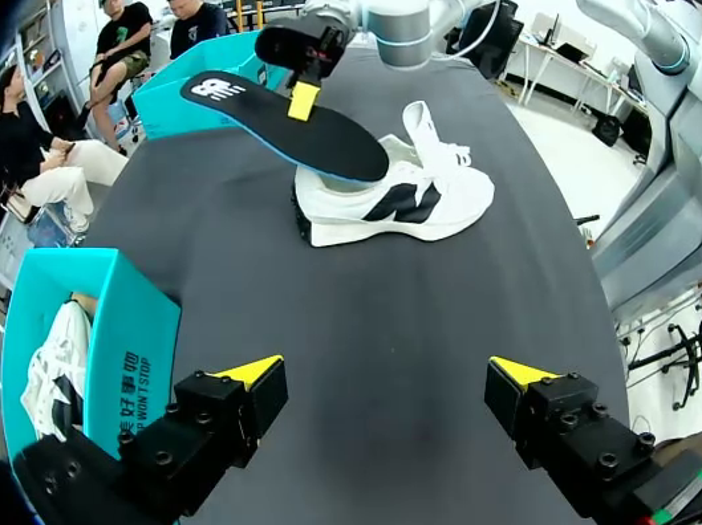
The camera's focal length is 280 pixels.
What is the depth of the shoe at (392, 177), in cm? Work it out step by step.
Actual span: about 12.4 cm
Opposite edges: (390, 135), (395, 231)
Span in pixels = sqrt((395 - 390)^2 + (231 - 135)^2) = 96 px
Distance from the camera = focal length * actual span / span in pixels = 280 * 12.4 / 96 = 36.2 cm
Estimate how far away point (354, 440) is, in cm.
24.5
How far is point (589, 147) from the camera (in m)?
2.356
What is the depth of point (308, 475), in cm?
21.6
